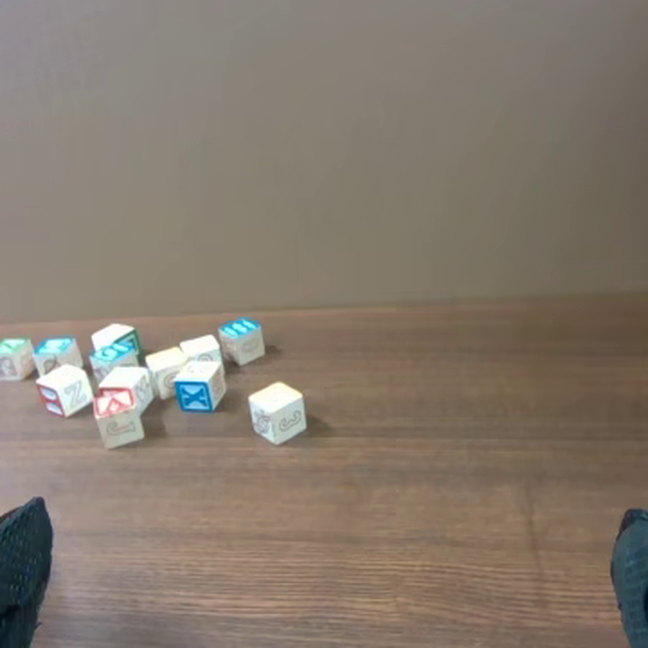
### How wide is the bird cube at 63,386 from the gripper's point of view?
a. 0.039 metres
b. 0.067 metres
a.

### what depth is the pale cube at 164,362 at
a. 0.940 metres
b. 0.486 metres
b.

### What distance separates the bird cube at 63,386 from the camera?
a. 0.473 metres
b. 0.733 metres
c. 0.197 metres
d. 0.305 metres
a.

### Please compute the straight-line distance between the bird cube at 63,386 and the pale cube at 164,362.
a. 0.082 metres
b. 0.136 metres
a.

